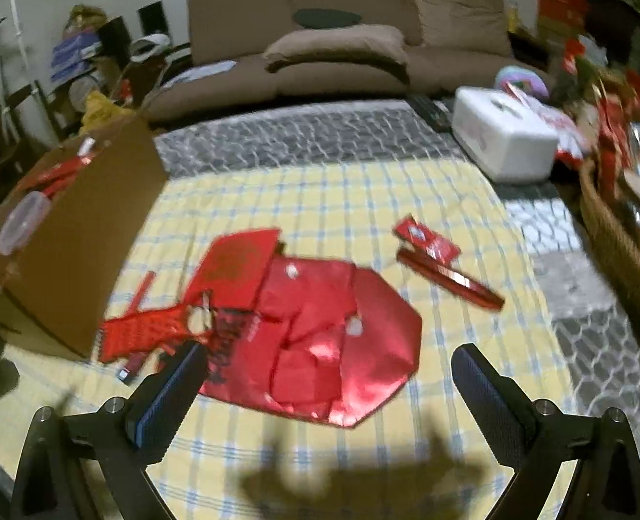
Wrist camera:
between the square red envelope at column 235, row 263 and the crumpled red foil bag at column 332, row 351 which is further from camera the square red envelope
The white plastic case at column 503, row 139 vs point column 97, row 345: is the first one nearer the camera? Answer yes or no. no
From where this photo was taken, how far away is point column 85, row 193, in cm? approximately 25.2 cm
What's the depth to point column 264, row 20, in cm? approximately 115.9 cm
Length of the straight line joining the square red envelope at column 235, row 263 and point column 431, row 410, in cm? approximately 22.9 cm
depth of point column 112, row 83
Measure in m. approximately 1.209 m
